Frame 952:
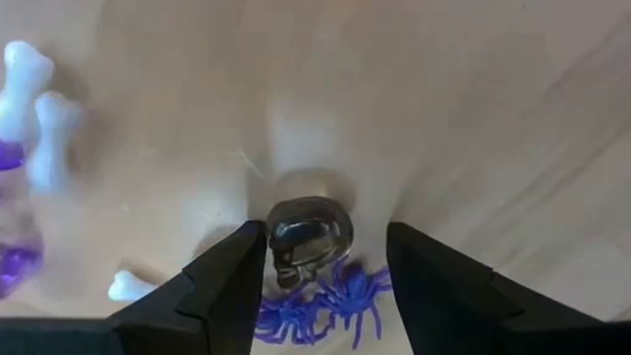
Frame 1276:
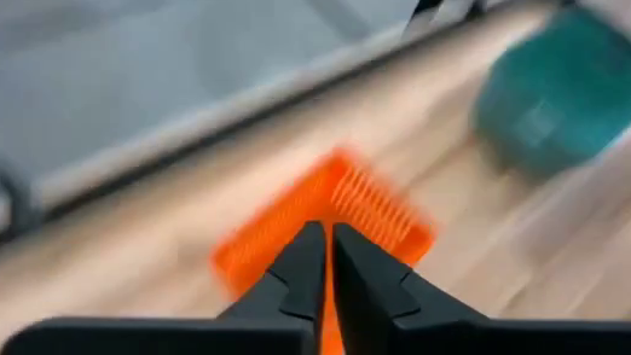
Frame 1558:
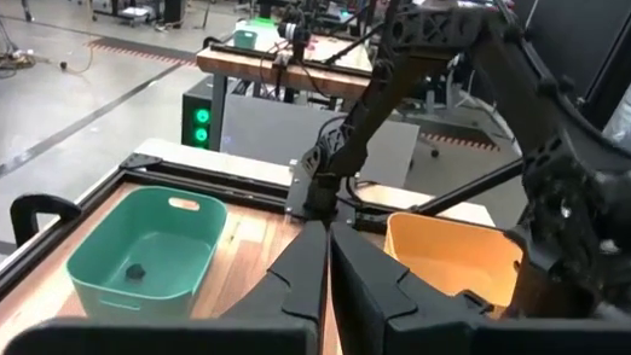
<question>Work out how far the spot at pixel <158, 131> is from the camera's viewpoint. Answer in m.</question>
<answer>around 2.933 m</answer>
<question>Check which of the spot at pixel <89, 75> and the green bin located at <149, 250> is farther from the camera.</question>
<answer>the spot at pixel <89, 75></answer>
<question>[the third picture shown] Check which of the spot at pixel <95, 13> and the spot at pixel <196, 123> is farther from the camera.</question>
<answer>the spot at pixel <95, 13></answer>
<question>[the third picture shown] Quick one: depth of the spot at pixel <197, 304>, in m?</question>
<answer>around 0.509 m</answer>
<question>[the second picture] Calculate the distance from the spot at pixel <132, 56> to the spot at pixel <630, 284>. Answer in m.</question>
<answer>around 1.672 m</answer>
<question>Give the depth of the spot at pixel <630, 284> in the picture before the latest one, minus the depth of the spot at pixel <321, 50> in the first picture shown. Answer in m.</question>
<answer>0.329 m</answer>
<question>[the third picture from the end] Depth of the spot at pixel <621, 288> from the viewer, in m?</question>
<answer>around 0.122 m</answer>
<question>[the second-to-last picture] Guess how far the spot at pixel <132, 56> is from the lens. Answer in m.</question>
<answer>around 1.549 m</answer>
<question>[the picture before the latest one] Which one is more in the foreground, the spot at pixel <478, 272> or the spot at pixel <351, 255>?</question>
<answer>the spot at pixel <351, 255></answer>
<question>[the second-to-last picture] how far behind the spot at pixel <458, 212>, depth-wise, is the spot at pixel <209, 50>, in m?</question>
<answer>around 1.222 m</answer>
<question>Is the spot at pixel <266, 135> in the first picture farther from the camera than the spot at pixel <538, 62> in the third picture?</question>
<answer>no</answer>
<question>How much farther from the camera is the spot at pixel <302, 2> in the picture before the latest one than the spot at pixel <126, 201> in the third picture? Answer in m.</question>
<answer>1.380 m</answer>
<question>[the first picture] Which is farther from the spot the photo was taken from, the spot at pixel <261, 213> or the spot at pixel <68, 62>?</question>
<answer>the spot at pixel <261, 213></answer>
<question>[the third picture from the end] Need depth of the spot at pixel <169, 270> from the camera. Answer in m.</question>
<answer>around 0.117 m</answer>
